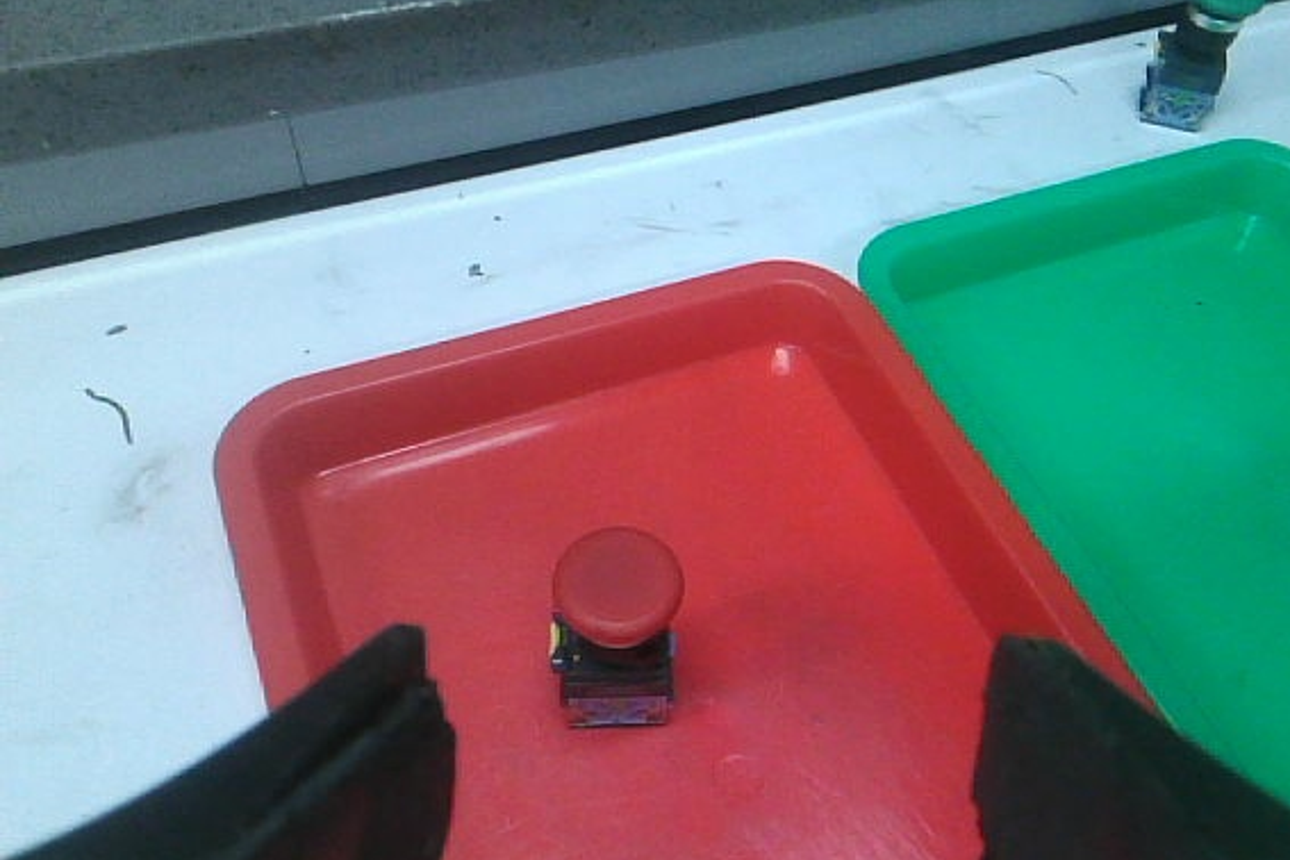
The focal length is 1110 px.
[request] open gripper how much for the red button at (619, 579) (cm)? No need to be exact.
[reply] About 4 cm
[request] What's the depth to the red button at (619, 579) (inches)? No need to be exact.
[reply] About 13 in
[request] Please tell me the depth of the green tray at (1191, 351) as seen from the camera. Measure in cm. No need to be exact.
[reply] About 51 cm
